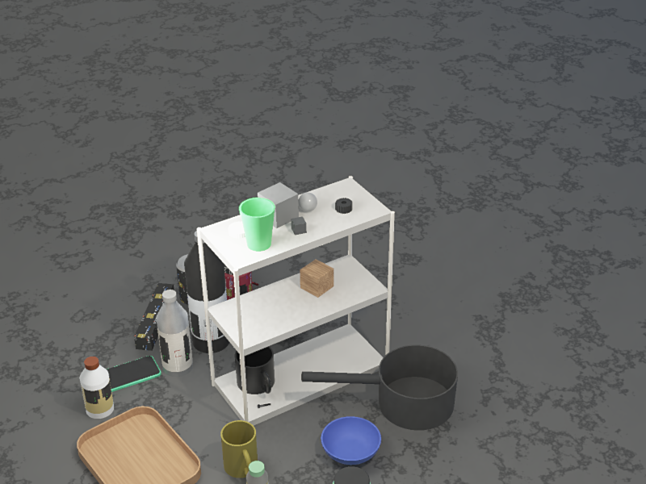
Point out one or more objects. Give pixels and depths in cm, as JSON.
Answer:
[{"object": "bowl", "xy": [350, 440], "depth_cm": 224.8}, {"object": "box", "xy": [148, 319], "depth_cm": 251.6}]

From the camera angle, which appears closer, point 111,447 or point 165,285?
point 111,447

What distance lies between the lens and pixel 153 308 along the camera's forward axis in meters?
2.550

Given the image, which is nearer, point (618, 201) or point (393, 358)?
point (393, 358)

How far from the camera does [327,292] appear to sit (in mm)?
2301

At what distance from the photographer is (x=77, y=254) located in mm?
2796

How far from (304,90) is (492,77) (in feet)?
2.078

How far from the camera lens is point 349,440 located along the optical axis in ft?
7.368

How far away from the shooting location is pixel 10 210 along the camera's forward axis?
116.66 inches

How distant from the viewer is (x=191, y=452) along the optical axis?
2197 mm

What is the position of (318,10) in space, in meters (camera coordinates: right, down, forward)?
(-0.017, -0.880, 4.044)

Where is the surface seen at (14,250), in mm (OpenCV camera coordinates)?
(-814, 22, 2813)

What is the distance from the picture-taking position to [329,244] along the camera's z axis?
2823 mm

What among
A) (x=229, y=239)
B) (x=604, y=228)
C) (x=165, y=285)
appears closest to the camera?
(x=229, y=239)

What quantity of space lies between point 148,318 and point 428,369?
26.35 inches

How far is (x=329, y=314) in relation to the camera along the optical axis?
88.27 inches

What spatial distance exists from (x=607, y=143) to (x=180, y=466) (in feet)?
5.674

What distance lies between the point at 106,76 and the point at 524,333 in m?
1.806
